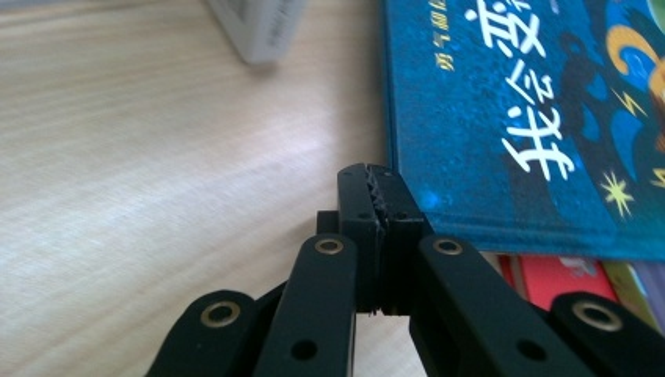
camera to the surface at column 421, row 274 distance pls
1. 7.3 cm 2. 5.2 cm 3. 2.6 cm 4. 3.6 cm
1. 7.3 cm

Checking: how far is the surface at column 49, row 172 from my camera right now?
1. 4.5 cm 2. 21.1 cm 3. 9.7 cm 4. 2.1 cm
3. 9.7 cm

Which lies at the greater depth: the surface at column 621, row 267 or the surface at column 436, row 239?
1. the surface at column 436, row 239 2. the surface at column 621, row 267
2. the surface at column 621, row 267

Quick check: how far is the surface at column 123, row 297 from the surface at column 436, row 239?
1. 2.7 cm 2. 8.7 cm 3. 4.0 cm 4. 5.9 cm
2. 8.7 cm

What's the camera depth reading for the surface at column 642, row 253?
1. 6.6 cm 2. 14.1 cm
2. 14.1 cm

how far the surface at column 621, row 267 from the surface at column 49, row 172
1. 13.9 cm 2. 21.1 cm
2. 21.1 cm

